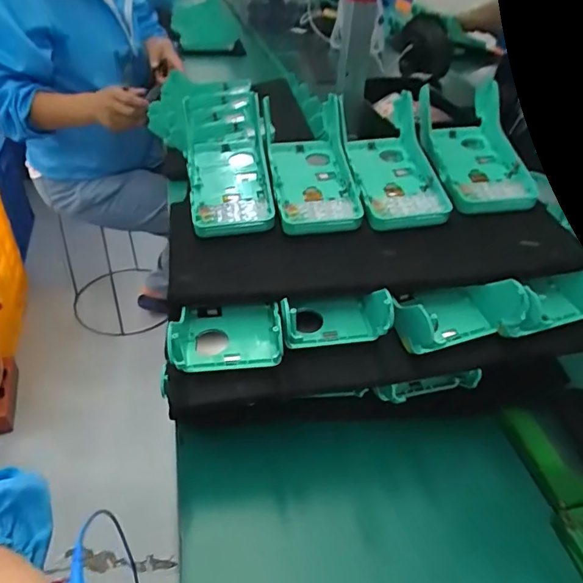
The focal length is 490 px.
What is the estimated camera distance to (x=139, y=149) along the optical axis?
3.692 feet

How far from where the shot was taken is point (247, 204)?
46.9cm

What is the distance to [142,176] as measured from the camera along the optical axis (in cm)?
120.9

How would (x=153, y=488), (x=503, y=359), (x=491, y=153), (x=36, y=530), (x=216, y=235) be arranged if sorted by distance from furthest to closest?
(x=153, y=488) > (x=491, y=153) > (x=216, y=235) > (x=503, y=359) > (x=36, y=530)

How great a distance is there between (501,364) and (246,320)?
210mm

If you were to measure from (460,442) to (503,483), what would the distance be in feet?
0.16

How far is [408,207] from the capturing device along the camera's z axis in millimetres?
453

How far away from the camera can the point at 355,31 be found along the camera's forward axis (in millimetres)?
786

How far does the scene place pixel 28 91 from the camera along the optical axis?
974 mm

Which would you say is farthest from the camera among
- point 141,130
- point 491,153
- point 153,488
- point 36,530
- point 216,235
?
point 141,130

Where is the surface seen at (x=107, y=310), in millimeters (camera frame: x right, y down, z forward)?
(-660, 69, 1742)

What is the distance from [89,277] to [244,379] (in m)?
1.53

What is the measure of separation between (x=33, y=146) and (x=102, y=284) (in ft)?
2.27

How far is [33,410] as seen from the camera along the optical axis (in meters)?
1.29

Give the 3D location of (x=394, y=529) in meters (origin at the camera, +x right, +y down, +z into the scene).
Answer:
(0.093, 0.215, 0.438)

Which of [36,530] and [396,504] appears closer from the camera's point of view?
[36,530]

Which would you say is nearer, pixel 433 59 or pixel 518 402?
pixel 518 402

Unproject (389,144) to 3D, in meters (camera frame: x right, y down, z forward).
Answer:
(0.110, -0.165, 0.544)

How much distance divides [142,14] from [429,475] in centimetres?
136.0

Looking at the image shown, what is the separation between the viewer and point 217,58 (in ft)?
4.60

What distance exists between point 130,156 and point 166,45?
0.26 metres

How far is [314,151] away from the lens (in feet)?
1.77

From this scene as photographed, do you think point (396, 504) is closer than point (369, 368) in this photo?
No
